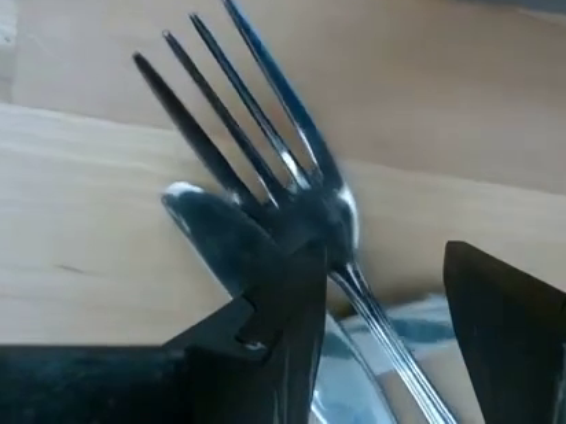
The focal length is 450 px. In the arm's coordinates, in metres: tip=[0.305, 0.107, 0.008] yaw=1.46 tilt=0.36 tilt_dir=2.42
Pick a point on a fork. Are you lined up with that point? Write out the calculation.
Fork: at (309, 206)
Spot straight below the gripper: (360, 250)
Gap right in the image ≈ -0.013 m
Gap up in the image ≈ 0.013 m
Image right, in the arm's axes = (cos(yaw), sin(yaw)) = (cos(1.46), sin(1.46)) = (0.111, 0.994)
Image up, in the arm's axes = (-sin(yaw), cos(yaw)) = (-0.994, 0.111)
Move = gap right * image right + gap up * image up = -0.013 * (0.111, 0.994) + 0.013 * (-0.994, 0.111) = (-0.014, -0.011) m
Goal = tip + move = (0.305, 0.107) + (-0.014, -0.011) = (0.291, 0.096) m
Distance to move = sqrt((-0.014)^2 + (-0.011)^2) = 0.018 m
Lined up (within 0.02 m)? 0.018 < 0.02, so yes
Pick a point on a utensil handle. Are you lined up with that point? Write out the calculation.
Utensil handle: at (346, 275)
Spot straight below the gripper: (360, 250)
Gap right in the image ≈ -0.004 m
Gap up in the image ≈ -0.007 m
Image right, in the arm's axes = (cos(yaw), sin(yaw)) = (cos(1.46), sin(1.46)) = (0.111, 0.994)
Image up, in the arm's axes = (-sin(yaw), cos(yaw)) = (-0.994, 0.111)
Move = gap right * image right + gap up * image up = -0.004 * (0.111, 0.994) + (-0.007) * (-0.994, 0.111) = (0.007, -0.005) m
Goal = tip + move = (0.305, 0.107) + (0.007, -0.005) = (0.312, 0.102) m
Distance to move = sqrt(0.007^2 + (-0.005)^2) = 0.009 m
Lined up (within 0.02 m)? 0.009 < 0.02, so yes
